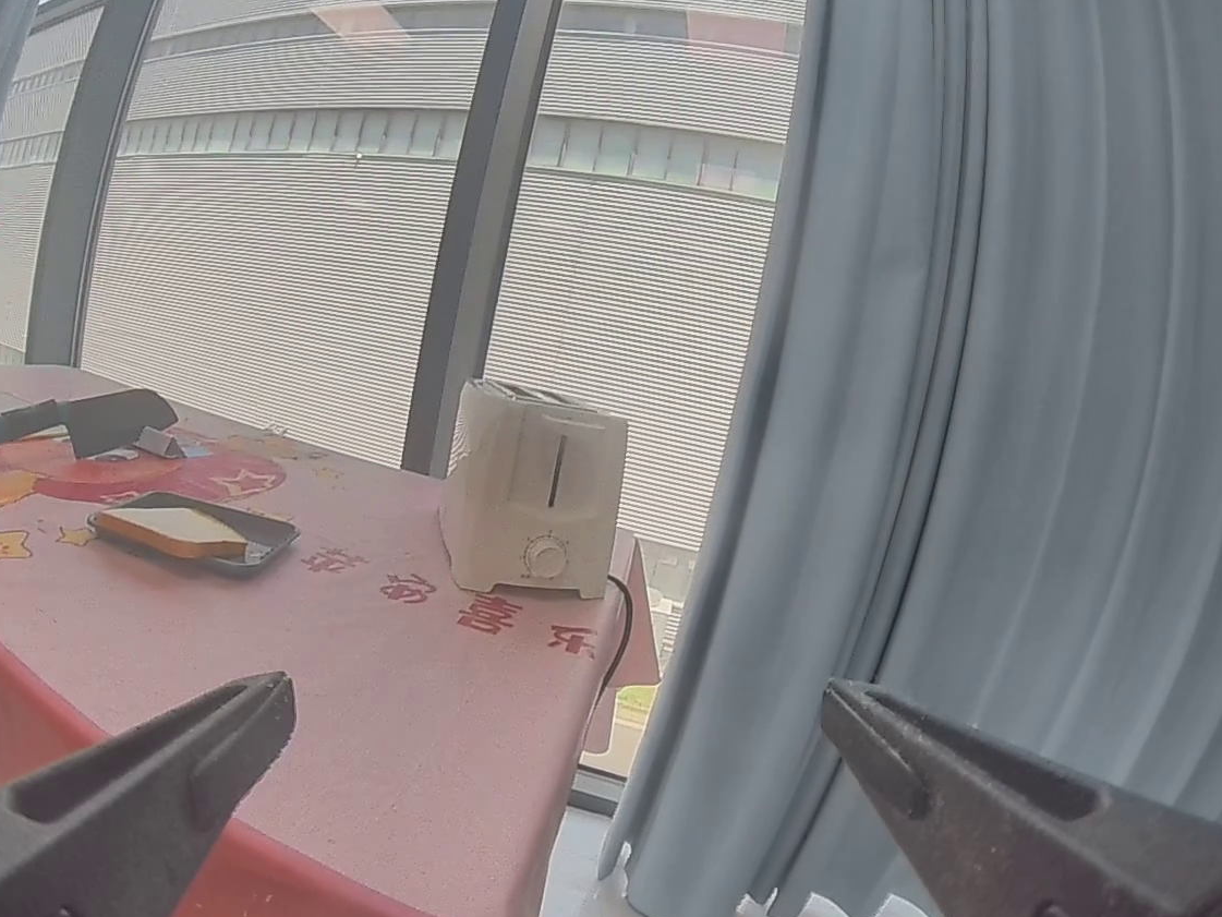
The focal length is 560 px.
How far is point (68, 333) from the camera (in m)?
1.48
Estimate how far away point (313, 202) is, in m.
1.20
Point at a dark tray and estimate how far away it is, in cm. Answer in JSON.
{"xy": [268, 539], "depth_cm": 42.6}
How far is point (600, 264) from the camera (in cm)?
105.0
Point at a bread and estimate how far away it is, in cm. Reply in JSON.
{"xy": [181, 532], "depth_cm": 35.4}
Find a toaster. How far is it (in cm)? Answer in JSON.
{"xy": [530, 509], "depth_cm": 45.0}
